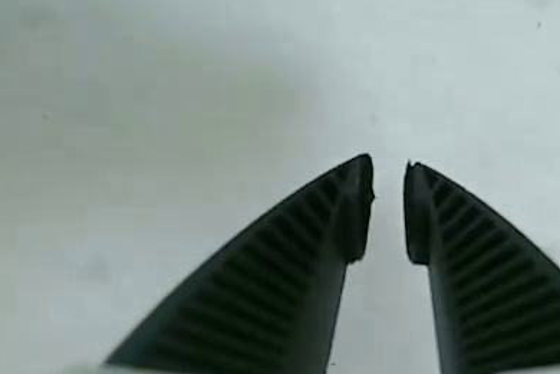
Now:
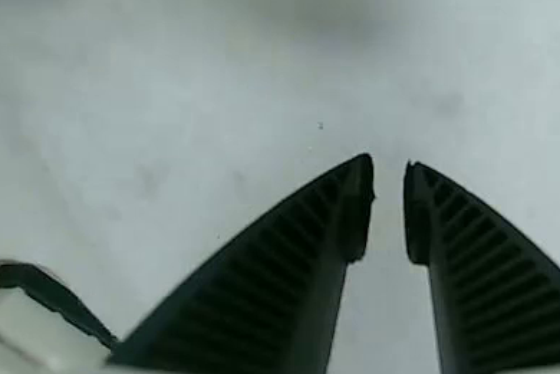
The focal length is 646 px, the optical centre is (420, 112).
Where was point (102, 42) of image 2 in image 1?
out of view
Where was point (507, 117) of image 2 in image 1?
[148, 262]
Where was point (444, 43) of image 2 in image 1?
[59, 214]
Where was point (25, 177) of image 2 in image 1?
out of view
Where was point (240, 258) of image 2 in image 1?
on the gripper
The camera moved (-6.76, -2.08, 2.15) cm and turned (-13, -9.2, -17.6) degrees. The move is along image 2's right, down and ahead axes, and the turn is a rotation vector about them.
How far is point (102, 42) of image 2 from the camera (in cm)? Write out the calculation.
In image 1: out of view, so can't triangulate
Depth ≈ 16.9 cm
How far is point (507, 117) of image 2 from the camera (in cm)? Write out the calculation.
In image 1: (148, 262)
Lens distortion: small
Corrected for the turn = (148, 262) rotated by (13, 9.2, 17.6) degrees = (256, 43)
Parallax in x = 256 − 507 = -251 px
Pixels from centre = 256 − 420 = -164 px
Depth = (focal length × move right − pixels from centre × move ahead) / parallax = (646 × (-6.76) − (-164) × 2.15) / (-251) = (-4366.96 − (-352.6)) / (-251) = -4014.36 / (-251) = 16.0 cm
